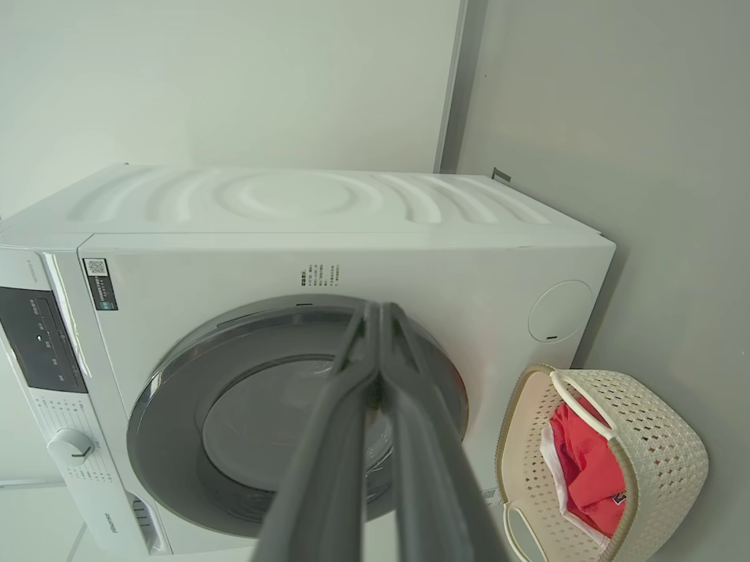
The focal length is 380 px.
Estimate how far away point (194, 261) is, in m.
0.457
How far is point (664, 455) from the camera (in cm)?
41.2
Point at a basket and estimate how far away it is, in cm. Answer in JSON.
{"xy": [653, 441], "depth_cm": 42.0}
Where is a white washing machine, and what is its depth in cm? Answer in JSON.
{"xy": [175, 282], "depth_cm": 46.5}
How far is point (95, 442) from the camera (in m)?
0.504
